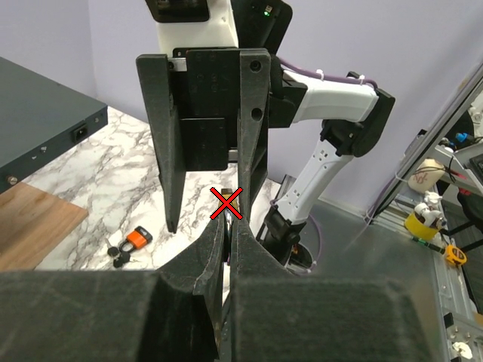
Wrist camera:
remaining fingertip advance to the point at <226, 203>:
0.018 m.
